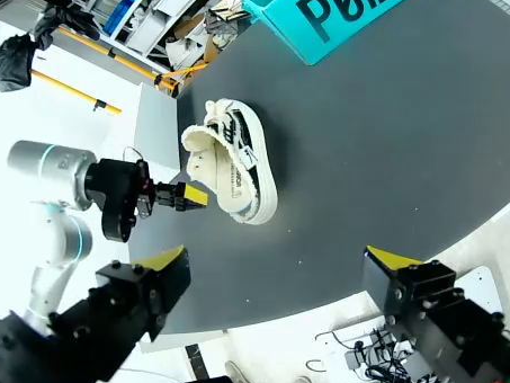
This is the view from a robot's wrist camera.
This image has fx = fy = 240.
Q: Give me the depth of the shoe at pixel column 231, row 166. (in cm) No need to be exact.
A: 37 cm
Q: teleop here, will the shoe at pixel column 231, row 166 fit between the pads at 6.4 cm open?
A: no
